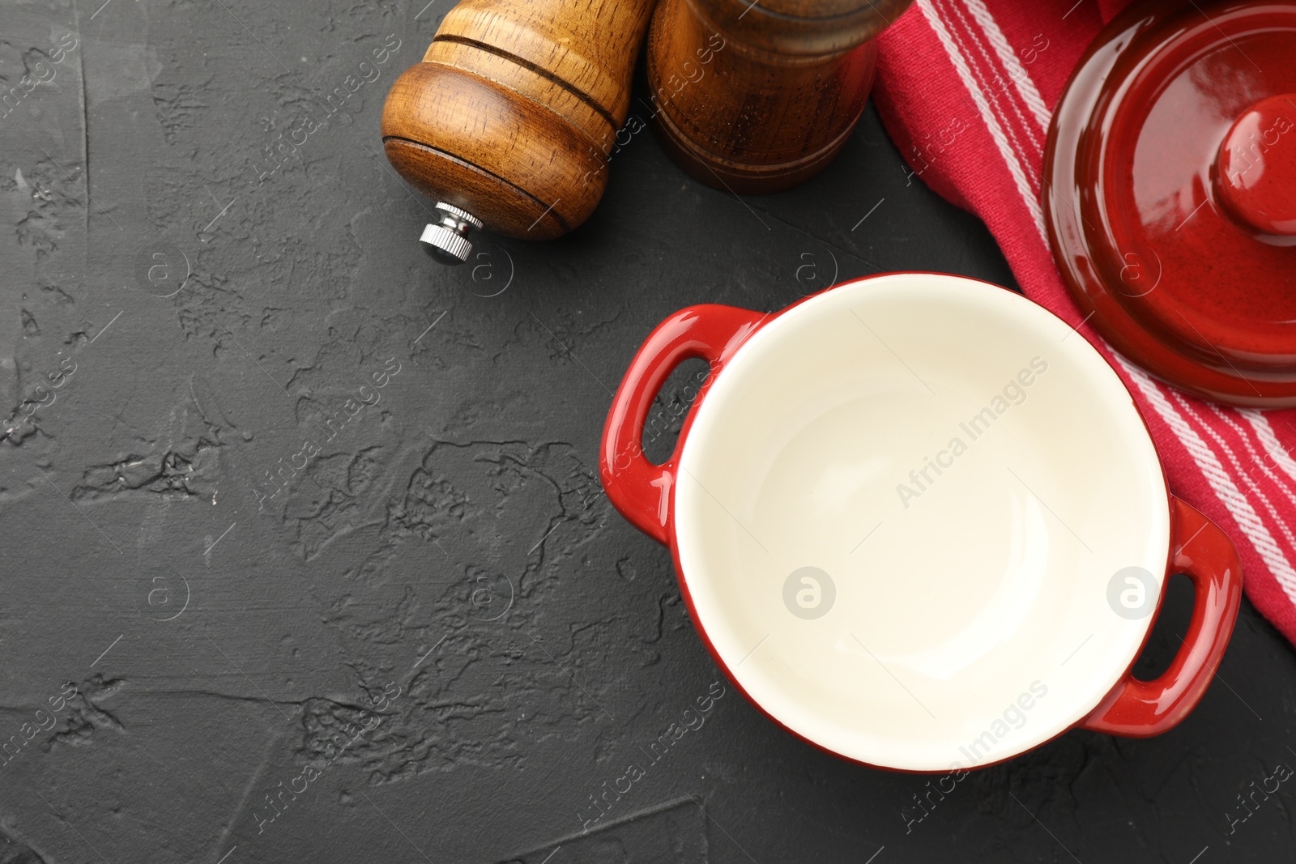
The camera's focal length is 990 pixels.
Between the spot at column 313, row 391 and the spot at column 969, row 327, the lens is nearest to the spot at column 969, row 327.
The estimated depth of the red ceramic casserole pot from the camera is 26 centimeters.
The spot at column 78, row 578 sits 28 centimeters from the camera.
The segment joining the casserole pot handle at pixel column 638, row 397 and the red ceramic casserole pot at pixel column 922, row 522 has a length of 9 centimeters.
